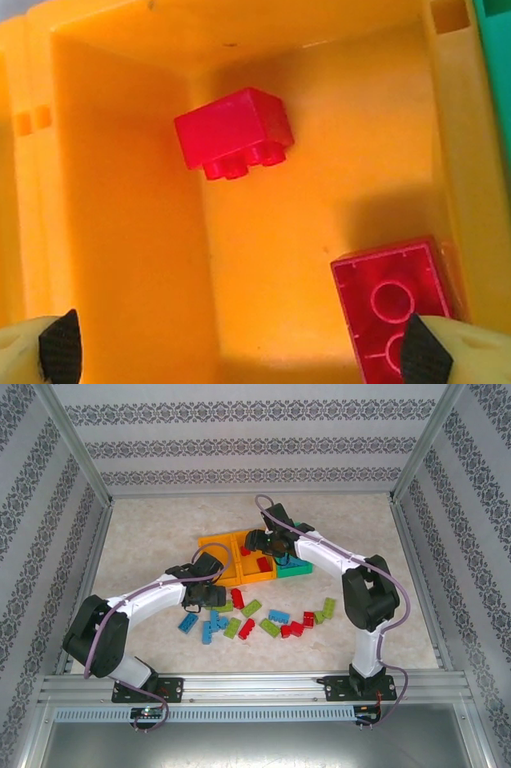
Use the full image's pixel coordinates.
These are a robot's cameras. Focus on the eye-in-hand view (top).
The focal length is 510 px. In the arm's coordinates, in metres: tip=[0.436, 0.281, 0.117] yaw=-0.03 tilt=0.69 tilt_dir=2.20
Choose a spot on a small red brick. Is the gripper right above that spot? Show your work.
Small red brick: at (236, 133)
Spot straight below the gripper: (347, 277)
Gap right in the image ≈ -0.034 m
Gap up in the image ≈ 0.047 m
Image right, in the arm's axes = (cos(yaw), sin(yaw)) = (cos(-0.03), sin(-0.03)) = (1.000, -0.030)
Image up, in the arm's axes = (-sin(yaw), cos(yaw)) = (0.030, 1.000)
Move = gap right × image right + gap up × image up = -0.034 × (1.000, -0.030) + 0.047 × (0.030, 1.000) = (-0.033, 0.048) m
Target = tip + move = (0.436, 0.281) + (-0.033, 0.048) = (0.403, 0.329) m
Length of the move = √((-0.033)² + 0.048²) = 0.058 m
Lined up (within 0.02 m)? 0.058 ≥ 0.02, so no
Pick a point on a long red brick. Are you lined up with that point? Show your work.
Long red brick: at (390, 326)
Spot straight below the gripper: (347, 277)
Gap right in the image ≈ 0.012 m
Gap up in the image ≈ -0.016 m
Image right, in the arm's axes = (cos(yaw), sin(yaw)) = (cos(-0.03), sin(-0.03)) = (1.000, -0.030)
Image up, in the arm's axes = (-sin(yaw), cos(yaw)) = (0.030, 1.000)
Move = gap right × image right + gap up × image up = 0.012 × (1.000, -0.030) + (-0.016) × (0.030, 1.000) = (0.012, -0.016) m
Target = tip + move = (0.436, 0.281) + (0.012, -0.016) = (0.448, 0.265) m
Length of the move = √(0.012² + (-0.016)²) = 0.02000 m
Lined up (within 0.02 m)? 0.02000 ≥ 0.02, so no
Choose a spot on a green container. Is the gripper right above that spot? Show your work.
Green container: at (500, 94)
Spot straight below the gripper: (347, 277)
Gap right in the image ≈ 0.045 m
Gap up in the image ≈ 0.046 m
Image right, in the arm's axes = (cos(yaw), sin(yaw)) = (cos(-0.03), sin(-0.03)) = (1.000, -0.030)
Image up, in the arm's axes = (-sin(yaw), cos(yaw)) = (0.030, 1.000)
Move = gap right × image right + gap up × image up = 0.045 × (1.000, -0.030) + 0.046 × (0.030, 1.000) = (0.046, 0.045) m
Target = tip + move = (0.436, 0.281) + (0.046, 0.045) = (0.482, 0.326) m
Length of the move = √(0.046² + 0.045²) = 0.064 m
Lined up (within 0.02 m)? 0.064 ≥ 0.02, so no
